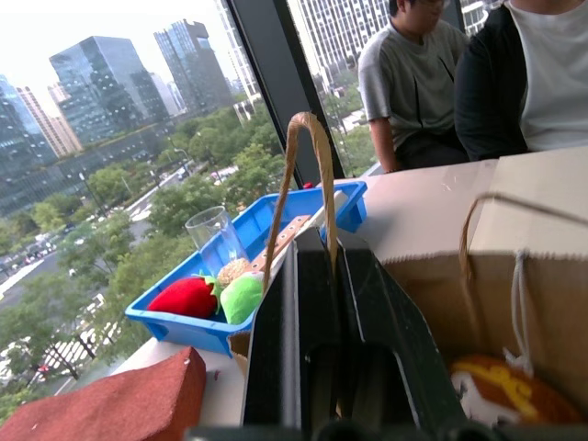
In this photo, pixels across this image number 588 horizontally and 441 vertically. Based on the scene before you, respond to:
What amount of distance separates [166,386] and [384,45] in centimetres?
105.6

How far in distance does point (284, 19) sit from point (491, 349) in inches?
35.72

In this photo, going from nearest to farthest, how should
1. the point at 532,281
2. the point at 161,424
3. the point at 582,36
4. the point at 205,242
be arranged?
the point at 532,281, the point at 161,424, the point at 205,242, the point at 582,36

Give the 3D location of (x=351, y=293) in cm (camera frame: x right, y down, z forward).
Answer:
(1.1, 1.3, 6.7)

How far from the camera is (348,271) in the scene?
0.071 metres

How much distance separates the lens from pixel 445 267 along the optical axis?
0.243 meters

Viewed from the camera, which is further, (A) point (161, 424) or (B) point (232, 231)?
(B) point (232, 231)

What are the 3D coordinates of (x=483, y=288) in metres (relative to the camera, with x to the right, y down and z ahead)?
(0.123, 0.042, 0.233)

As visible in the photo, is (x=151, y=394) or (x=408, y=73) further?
(x=408, y=73)

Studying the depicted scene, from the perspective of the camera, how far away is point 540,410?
8.04 inches

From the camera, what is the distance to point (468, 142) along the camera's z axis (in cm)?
83.0

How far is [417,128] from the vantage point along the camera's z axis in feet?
3.654

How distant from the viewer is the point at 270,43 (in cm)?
94.5

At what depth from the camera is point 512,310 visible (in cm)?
22.6

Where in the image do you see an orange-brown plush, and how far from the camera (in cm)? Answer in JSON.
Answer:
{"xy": [501, 393], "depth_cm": 21.5}

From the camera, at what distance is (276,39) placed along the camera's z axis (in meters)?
0.931

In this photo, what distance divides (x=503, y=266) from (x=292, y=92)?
34.83 inches

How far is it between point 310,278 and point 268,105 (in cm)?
107.8
